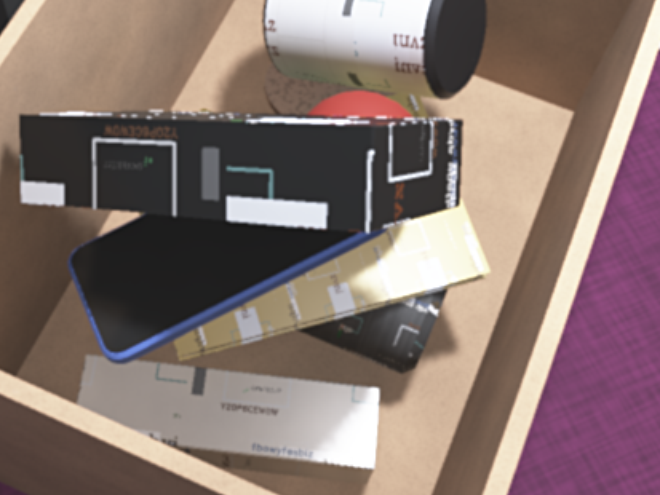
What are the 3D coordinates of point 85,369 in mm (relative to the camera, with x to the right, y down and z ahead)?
(-134, 67, 564)

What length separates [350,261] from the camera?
56.2 cm

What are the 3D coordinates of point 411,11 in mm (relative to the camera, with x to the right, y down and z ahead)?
(43, -123, 549)

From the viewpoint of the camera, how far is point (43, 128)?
0.445 metres

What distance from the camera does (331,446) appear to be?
0.557m

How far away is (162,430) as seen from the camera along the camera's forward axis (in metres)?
0.553

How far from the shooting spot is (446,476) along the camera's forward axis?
1.763ft

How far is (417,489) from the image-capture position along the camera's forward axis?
58.6cm

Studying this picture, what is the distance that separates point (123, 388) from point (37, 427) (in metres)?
0.168

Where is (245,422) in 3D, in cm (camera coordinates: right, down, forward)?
(-4.6, 9.4, 55.9)

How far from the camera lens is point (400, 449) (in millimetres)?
595

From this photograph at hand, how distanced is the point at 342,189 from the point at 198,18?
0.320 metres

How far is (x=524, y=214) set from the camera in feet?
2.199

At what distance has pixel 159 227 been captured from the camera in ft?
1.599
